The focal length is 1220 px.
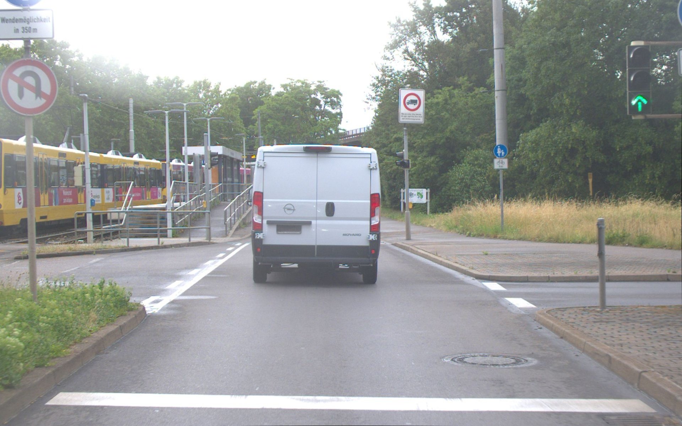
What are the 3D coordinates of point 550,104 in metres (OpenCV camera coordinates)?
(8.82, -4.32, 50.63)

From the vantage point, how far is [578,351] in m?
11.2

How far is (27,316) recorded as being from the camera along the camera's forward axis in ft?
33.4

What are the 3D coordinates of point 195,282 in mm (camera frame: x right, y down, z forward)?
(-2140, 1098, 18247)

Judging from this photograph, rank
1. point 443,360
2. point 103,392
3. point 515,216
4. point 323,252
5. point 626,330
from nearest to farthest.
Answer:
point 103,392, point 443,360, point 626,330, point 323,252, point 515,216

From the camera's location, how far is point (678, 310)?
45.6 feet

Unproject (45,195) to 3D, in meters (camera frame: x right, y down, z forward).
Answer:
(-10.96, -0.50, 45.59)

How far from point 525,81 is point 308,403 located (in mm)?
47433

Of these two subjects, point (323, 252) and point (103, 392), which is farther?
point (323, 252)

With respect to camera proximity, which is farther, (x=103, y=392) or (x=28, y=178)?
(x=28, y=178)

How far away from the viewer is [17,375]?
8285 millimetres

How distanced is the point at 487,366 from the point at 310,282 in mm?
8566

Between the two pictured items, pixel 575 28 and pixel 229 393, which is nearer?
pixel 229 393

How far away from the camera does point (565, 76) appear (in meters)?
48.1

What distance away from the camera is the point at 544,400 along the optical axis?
8.71 metres

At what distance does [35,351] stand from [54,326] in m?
0.66

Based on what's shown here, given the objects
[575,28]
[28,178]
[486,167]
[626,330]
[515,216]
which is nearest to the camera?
[626,330]

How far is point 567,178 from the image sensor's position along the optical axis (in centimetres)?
4985

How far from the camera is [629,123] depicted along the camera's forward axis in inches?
1900

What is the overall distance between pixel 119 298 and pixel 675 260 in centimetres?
1337

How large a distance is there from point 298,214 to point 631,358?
8.88m

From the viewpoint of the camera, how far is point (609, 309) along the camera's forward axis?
46.0 feet

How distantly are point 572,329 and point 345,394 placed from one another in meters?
4.41
